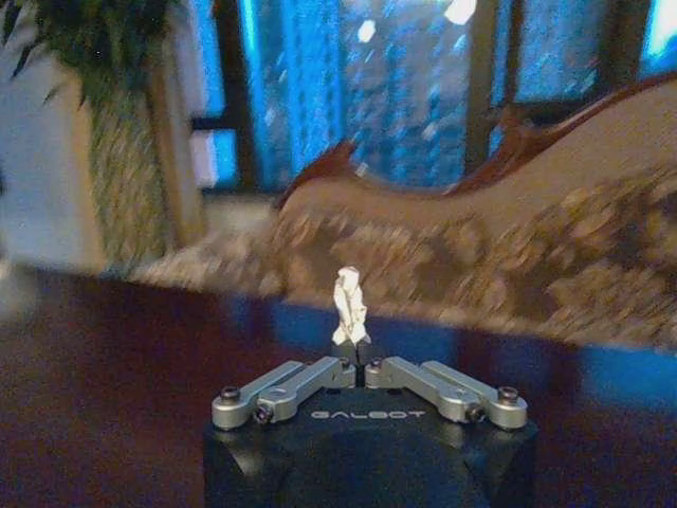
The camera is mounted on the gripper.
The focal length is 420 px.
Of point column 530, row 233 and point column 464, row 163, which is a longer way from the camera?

point column 464, row 163

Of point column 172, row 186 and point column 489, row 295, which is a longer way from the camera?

point column 172, row 186

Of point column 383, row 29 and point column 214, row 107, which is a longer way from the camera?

point column 214, row 107

